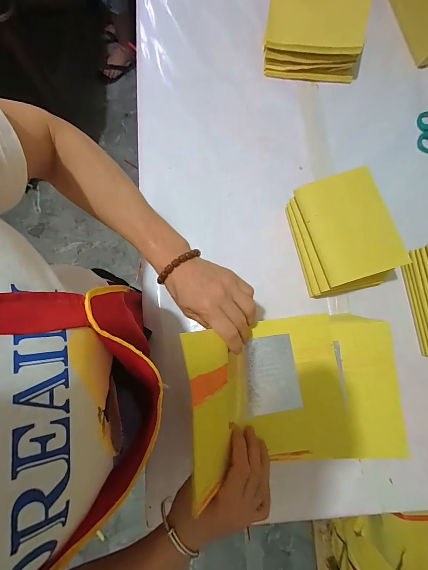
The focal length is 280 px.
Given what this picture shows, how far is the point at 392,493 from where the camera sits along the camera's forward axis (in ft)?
1.279

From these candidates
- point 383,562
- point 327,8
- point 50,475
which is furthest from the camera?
point 383,562

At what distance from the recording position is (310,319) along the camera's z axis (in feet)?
1.154

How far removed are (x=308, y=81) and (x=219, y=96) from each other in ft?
0.572

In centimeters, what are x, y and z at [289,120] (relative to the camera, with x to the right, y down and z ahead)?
(13.4, -29.2, 49.5)

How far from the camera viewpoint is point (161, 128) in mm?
537

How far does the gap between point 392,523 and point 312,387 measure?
0.708m

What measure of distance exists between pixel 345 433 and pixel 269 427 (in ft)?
0.284

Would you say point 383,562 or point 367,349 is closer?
point 367,349

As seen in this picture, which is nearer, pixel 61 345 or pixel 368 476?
pixel 61 345

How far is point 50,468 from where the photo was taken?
0.524 ft

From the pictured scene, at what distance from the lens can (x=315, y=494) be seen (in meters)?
0.384

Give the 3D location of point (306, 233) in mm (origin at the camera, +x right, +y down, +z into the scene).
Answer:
(139, -78, 421)

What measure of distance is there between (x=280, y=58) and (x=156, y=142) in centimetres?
27.0

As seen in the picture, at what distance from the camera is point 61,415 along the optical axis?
169mm

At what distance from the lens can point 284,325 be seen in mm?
351

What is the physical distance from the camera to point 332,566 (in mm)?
1033

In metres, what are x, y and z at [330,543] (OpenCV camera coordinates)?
(0.438, 0.970, 1.046)

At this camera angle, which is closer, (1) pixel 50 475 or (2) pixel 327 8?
(1) pixel 50 475

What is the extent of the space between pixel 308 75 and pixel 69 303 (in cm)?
58.9

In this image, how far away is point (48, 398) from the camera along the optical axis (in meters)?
0.166

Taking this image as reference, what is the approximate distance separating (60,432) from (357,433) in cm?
31.0

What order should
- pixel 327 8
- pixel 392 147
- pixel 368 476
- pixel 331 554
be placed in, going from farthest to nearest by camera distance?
pixel 331 554 > pixel 392 147 > pixel 327 8 > pixel 368 476
